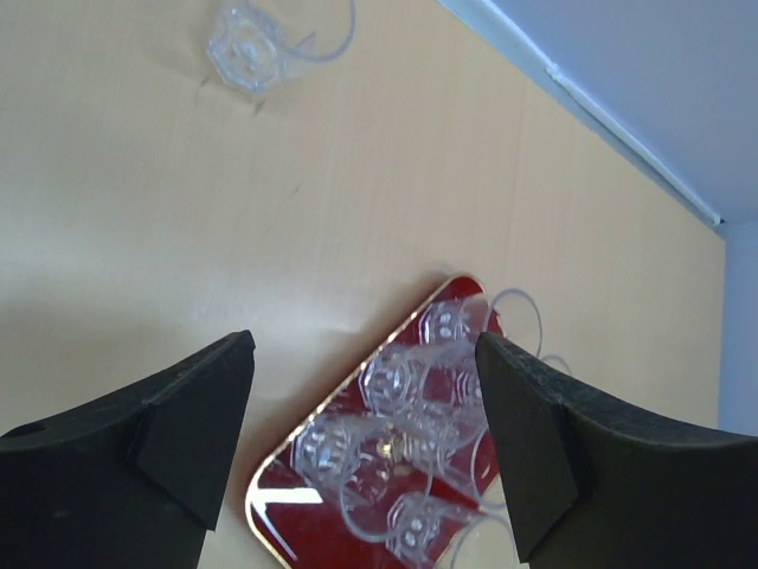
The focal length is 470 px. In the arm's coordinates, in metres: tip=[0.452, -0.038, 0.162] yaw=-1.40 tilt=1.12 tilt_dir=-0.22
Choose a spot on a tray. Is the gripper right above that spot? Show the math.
Tray: pixel (303, 532)
Spot straight below the gripper: (217, 340)
Error right in the picture ≈ 0.057 m
Error up in the picture ≈ -0.119 m
Picture right, in the arm's axes = (cos(yaw), sin(yaw)) = (cos(-1.40), sin(-1.40)) = (0.170, -0.985)
Picture up, in the arm's axes = (-sin(yaw), cos(yaw)) = (0.985, 0.170)
Move = error right · picture right + error up · picture up = 0.057 · (0.170, -0.985) + (-0.119) · (0.985, 0.170) = (-0.108, -0.076) m
Goal = tip + move = (0.452, -0.038) + (-0.108, -0.076) = (0.344, -0.114) m
Distance to move = √((-0.108)² + (-0.076)²) = 0.132 m
Lined up (within 0.02 m)? 0.132 ≥ 0.02, so no
